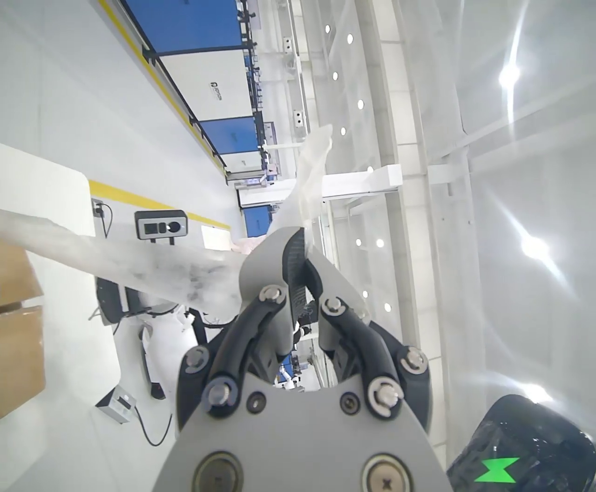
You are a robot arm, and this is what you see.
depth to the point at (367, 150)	586.9 cm
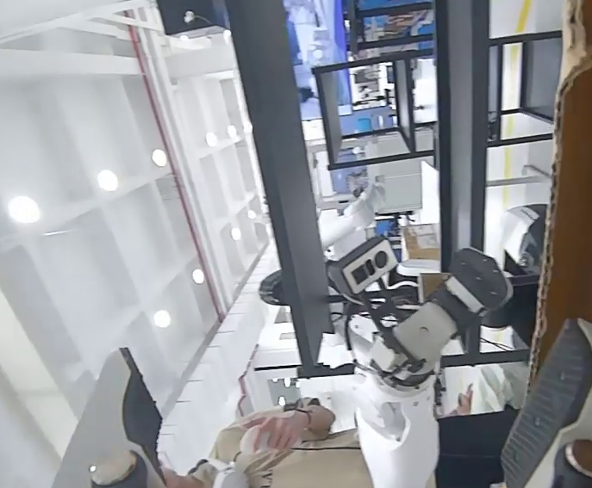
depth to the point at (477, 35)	56.8 cm
